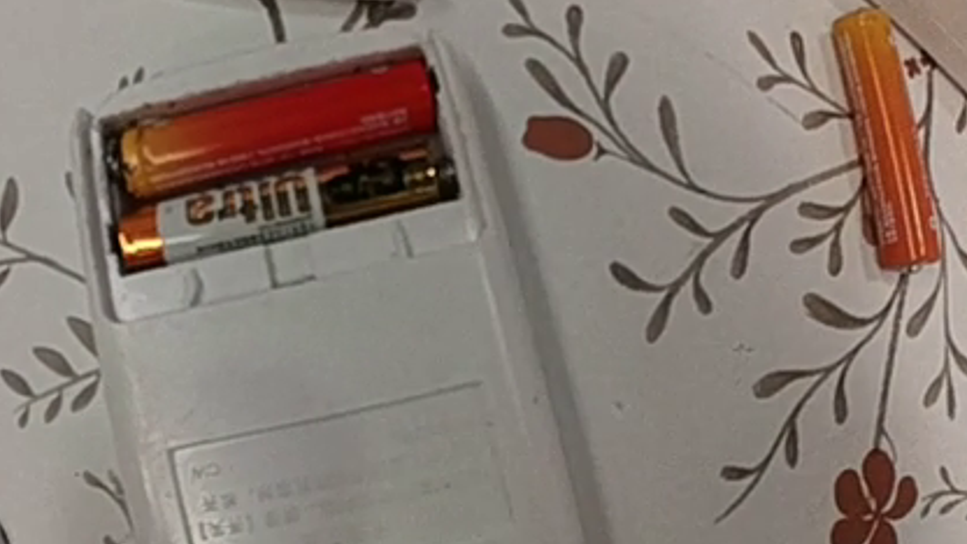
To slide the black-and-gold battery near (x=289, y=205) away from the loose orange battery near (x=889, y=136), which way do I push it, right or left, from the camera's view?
Left
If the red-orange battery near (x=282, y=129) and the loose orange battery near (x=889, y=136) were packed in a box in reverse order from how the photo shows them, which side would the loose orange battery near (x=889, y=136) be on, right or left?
Left
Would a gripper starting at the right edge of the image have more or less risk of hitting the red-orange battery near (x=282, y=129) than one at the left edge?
Less
